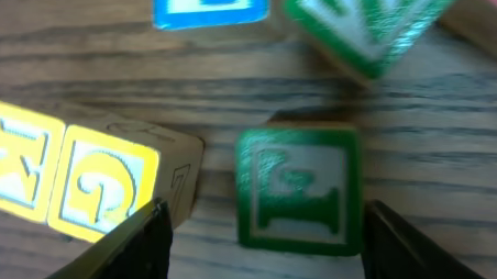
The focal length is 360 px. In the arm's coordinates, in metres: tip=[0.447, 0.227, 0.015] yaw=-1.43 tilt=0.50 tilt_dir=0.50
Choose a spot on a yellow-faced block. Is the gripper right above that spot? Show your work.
Yellow-faced block: at (19, 133)
Spot straight below the gripper: (263, 218)
Gap right in the picture ≈ -0.070 m
Gap up in the picture ≈ 0.021 m
Picture right, in the arm's axes = (cos(yaw), sin(yaw)) = (cos(-1.43), sin(-1.43)) = (0.140, -0.990)
Picture up, in the arm's axes = (-sin(yaw), cos(yaw)) = (0.990, 0.140)
Move = gap right × picture right + gap up × picture up = -0.070 × (0.140, -0.990) + 0.021 × (0.990, 0.140) = (0.011, 0.072) m
New position = tip + move = (0.447, 0.227) + (0.011, 0.072) = (0.458, 0.299) m
Distance to move = √(0.011² + 0.072²) = 0.073 m
Lined up (within 0.02 m)? 0.073 ≥ 0.02, so no
